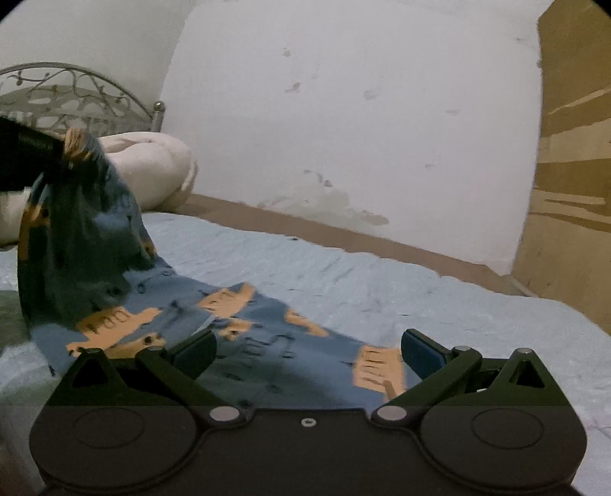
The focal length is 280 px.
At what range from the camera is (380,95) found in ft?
4.154

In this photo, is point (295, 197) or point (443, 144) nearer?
point (443, 144)

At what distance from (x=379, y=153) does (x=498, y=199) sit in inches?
26.86

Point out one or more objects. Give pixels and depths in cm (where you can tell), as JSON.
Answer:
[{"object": "white stained wall", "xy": [343, 133], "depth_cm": 136.4}, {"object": "light blue bed sheet", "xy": [363, 278], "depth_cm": 49.3}, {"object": "metal headboard", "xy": [76, 95]}, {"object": "wooden panel", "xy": [573, 171]}]

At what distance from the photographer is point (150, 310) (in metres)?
0.227

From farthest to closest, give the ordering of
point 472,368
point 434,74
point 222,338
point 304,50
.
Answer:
point 304,50, point 434,74, point 222,338, point 472,368

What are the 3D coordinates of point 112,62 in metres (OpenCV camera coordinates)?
(-1.130, -1.152, 1.036)

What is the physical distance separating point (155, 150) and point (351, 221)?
100.3cm

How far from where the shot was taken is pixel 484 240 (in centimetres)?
128.8

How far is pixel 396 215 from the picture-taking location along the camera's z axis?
138.9 centimetres

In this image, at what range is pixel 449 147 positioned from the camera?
1.242 metres

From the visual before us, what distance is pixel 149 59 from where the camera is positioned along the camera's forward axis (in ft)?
4.261

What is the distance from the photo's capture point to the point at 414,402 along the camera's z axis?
0.060 meters

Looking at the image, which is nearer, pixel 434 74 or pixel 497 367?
pixel 497 367

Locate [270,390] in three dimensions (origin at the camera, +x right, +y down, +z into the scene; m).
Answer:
(-0.025, 0.083, 0.170)

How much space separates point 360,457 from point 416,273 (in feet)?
1.782

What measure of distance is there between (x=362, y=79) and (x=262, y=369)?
5.024 feet

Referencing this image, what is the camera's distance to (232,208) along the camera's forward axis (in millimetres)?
1329
